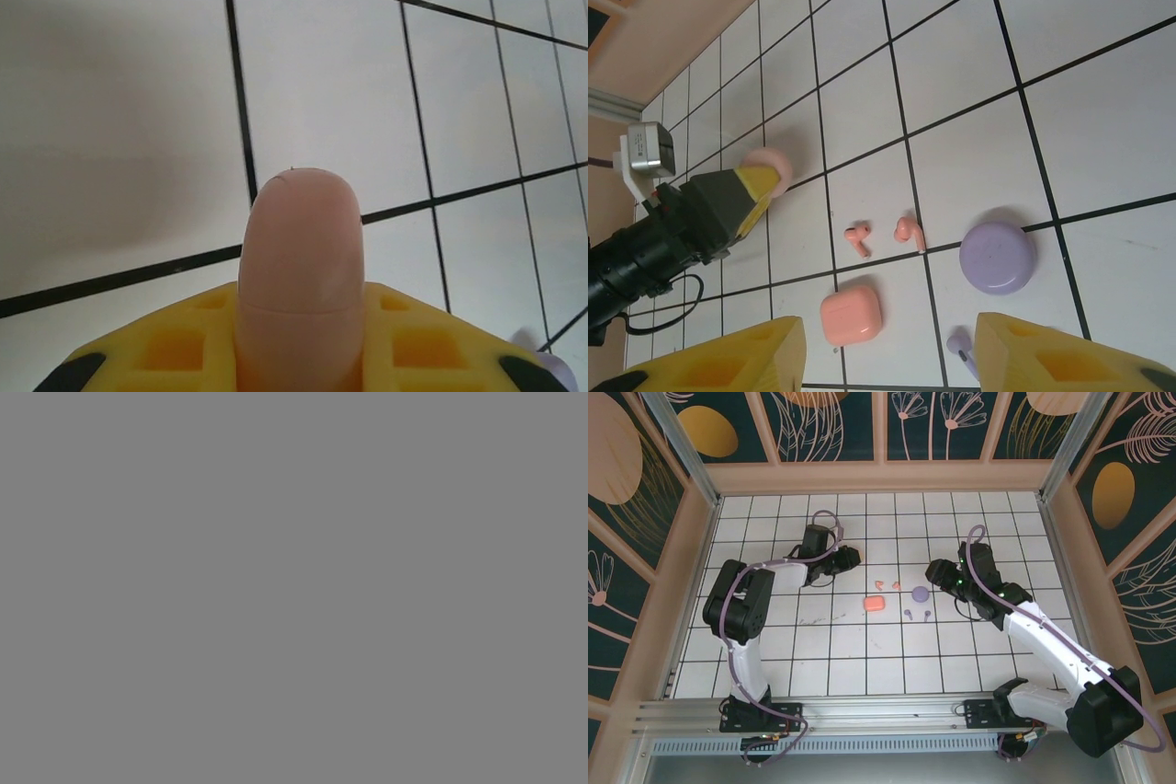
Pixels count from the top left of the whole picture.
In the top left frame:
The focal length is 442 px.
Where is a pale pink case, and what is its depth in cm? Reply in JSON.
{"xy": [300, 256], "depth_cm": 6.5}
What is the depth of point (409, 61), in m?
0.21
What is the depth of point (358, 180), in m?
0.18
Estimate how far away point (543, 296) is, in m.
0.27
